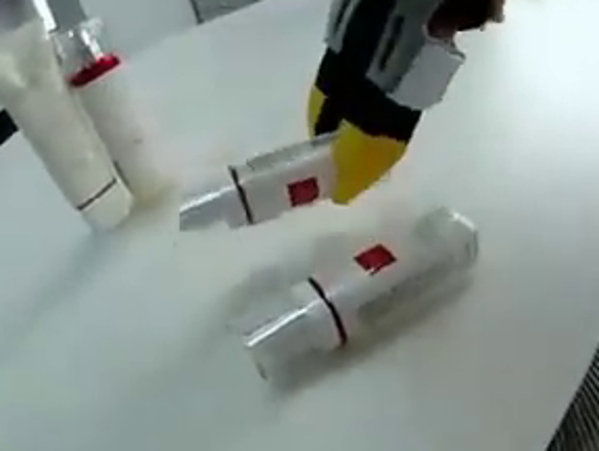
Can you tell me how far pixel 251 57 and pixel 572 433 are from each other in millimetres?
656

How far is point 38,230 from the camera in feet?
1.316

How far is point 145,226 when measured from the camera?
0.334 m

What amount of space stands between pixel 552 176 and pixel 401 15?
0.174 meters

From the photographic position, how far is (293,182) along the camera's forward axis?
21.7cm

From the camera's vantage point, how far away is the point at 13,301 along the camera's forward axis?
1.030 ft

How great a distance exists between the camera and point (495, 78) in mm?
416

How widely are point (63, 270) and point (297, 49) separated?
47.0 cm

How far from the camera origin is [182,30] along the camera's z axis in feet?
9.037

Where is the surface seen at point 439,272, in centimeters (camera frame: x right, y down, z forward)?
(6.6, 2.0, 20.0)

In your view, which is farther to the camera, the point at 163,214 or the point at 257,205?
the point at 163,214

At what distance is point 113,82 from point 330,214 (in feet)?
0.637

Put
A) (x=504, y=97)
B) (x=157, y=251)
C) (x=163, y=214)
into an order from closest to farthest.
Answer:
(x=157, y=251), (x=163, y=214), (x=504, y=97)

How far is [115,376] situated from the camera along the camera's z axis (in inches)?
8.64

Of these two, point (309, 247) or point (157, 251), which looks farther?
point (157, 251)

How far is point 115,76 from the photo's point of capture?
0.307m

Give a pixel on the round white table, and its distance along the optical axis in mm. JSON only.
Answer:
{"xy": [105, 437], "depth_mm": 189}

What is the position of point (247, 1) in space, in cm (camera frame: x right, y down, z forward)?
(-40.5, -175.9, 308.4)
